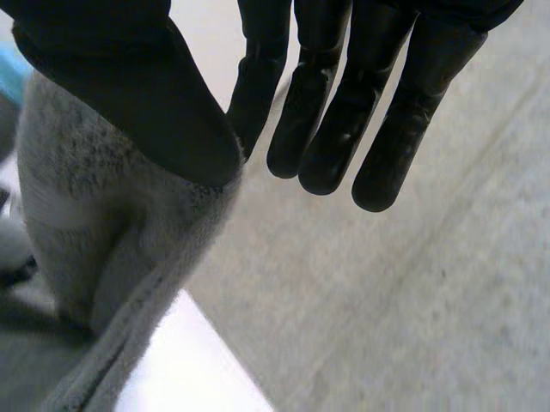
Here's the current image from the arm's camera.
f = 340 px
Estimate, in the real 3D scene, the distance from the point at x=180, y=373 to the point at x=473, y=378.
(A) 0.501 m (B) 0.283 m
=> (A) 0.501 m
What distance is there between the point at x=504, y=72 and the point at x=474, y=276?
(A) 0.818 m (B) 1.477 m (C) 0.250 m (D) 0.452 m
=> (D) 0.452 m
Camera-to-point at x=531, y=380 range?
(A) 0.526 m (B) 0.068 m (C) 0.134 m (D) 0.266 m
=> (A) 0.526 m
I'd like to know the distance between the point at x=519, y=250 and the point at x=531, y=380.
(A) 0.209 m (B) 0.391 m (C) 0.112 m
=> (A) 0.209 m
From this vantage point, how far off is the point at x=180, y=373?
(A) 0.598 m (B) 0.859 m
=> (A) 0.598 m
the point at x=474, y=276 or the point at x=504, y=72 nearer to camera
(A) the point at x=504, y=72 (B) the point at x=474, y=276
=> (B) the point at x=474, y=276
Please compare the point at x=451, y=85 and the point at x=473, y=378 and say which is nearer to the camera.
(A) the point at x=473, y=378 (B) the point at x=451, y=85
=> (A) the point at x=473, y=378
